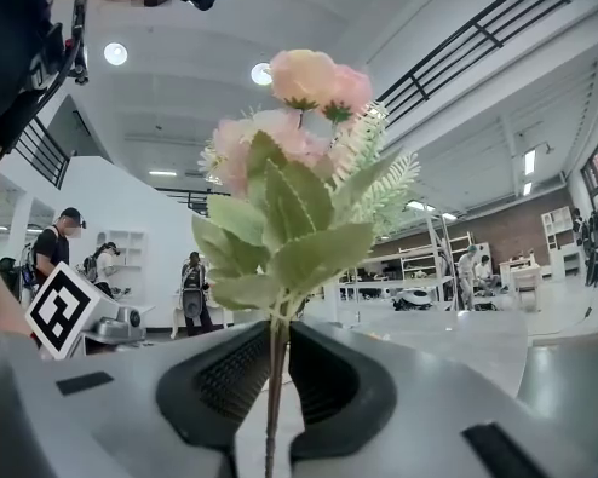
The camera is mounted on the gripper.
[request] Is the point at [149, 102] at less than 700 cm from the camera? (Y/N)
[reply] Y
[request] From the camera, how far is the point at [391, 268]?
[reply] It's about 683.6 cm away.
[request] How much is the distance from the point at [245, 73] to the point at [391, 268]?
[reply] Just about 776.5 cm.
